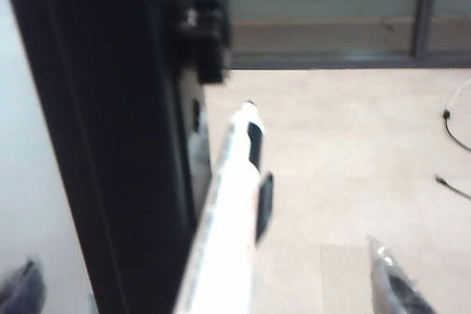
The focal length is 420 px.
from the fingertips, is the pen located at [225, 224] under 1.2 inches away
True or false? true
